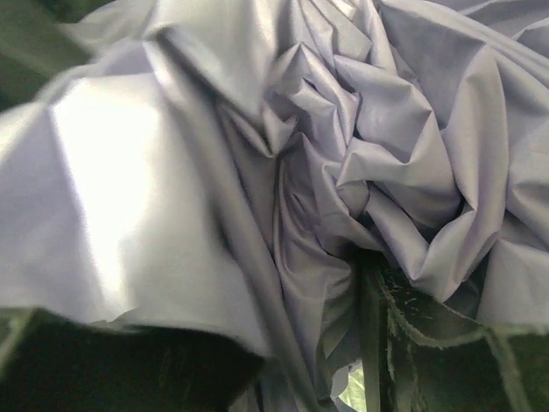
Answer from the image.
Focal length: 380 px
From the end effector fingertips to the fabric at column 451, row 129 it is 3 in.
